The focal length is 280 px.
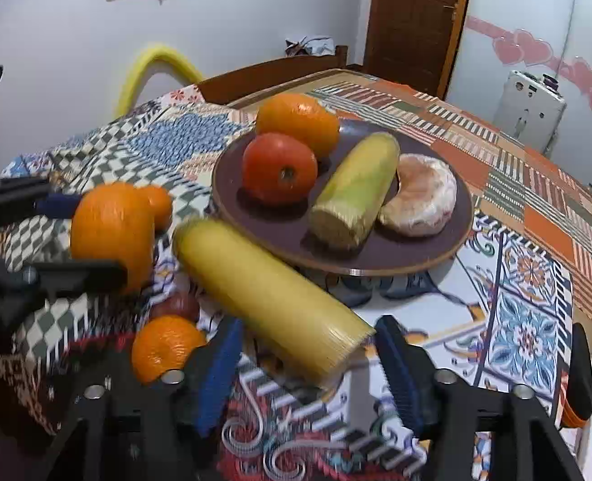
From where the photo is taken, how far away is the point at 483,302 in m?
0.151

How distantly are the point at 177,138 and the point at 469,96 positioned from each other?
198.0 cm

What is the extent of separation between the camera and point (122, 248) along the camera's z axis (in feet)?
0.374

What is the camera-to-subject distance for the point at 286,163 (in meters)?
0.160

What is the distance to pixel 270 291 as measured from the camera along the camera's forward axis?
0.117 metres

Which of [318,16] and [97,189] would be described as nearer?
[97,189]

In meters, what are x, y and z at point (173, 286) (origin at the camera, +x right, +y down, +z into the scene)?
(-0.073, 0.027, 0.154)

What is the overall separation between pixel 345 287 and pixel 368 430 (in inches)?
3.16

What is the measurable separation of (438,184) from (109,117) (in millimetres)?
1337

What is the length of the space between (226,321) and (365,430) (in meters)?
0.081

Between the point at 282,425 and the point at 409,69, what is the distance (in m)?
2.793

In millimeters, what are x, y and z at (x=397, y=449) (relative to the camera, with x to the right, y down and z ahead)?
(46, 96, 97)

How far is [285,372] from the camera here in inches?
4.84

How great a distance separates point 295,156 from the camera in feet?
0.530

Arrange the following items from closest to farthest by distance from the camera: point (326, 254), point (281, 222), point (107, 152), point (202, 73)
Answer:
point (326, 254) < point (281, 222) < point (107, 152) < point (202, 73)

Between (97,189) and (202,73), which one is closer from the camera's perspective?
(97,189)

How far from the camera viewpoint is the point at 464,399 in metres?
0.058

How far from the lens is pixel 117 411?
0.185 feet

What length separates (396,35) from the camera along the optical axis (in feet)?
6.369

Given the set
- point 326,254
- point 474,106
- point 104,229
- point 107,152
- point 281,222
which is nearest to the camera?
point 104,229

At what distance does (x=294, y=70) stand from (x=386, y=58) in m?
1.826

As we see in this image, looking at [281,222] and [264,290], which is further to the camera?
[281,222]

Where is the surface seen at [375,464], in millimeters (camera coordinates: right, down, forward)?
(35, 101, 93)
